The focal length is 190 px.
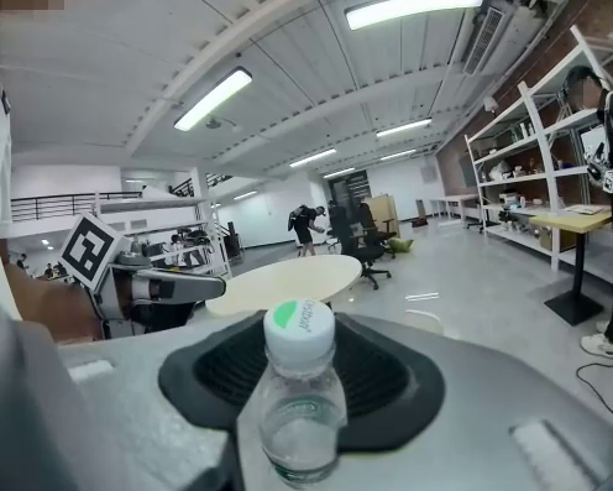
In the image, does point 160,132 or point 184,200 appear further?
point 184,200

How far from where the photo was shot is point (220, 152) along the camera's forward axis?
3.390 meters

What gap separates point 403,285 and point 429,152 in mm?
4455

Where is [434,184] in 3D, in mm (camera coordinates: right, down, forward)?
(3691, -1658, 4623)

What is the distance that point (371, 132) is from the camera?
3960 millimetres

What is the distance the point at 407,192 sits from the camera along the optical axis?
4.860m

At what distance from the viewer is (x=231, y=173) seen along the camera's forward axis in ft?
13.160

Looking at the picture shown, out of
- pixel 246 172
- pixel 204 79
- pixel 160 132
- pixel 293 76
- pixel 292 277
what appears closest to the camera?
pixel 292 277

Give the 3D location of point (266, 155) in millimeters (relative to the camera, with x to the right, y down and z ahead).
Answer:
(-939, -2096, 4000)

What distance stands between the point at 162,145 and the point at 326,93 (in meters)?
2.811

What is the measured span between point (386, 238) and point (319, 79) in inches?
106.78

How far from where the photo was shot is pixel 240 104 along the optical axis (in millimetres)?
2067

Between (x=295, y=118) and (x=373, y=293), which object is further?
(x=295, y=118)

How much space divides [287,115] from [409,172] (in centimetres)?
384.6

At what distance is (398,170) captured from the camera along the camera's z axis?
15.528ft

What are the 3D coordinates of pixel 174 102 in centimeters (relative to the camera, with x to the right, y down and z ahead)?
(-140.8, -148.9, 139.5)

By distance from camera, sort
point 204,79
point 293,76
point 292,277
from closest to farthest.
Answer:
point 292,277 < point 204,79 < point 293,76

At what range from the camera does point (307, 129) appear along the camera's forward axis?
10.709ft

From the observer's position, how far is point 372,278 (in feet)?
7.770

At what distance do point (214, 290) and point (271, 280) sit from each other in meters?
0.980

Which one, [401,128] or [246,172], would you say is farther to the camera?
[246,172]

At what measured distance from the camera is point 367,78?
77.36 inches

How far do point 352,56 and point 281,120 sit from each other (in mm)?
1584
